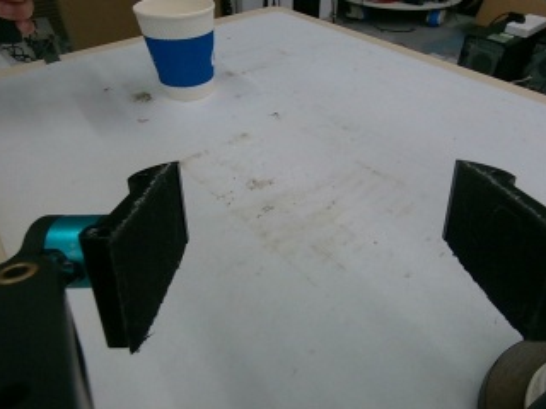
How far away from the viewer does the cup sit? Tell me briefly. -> 37.5 cm from the camera.
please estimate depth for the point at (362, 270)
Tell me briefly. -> Its depth is about 23.7 cm.
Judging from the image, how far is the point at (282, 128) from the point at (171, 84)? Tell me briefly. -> They're about 13.7 cm apart.
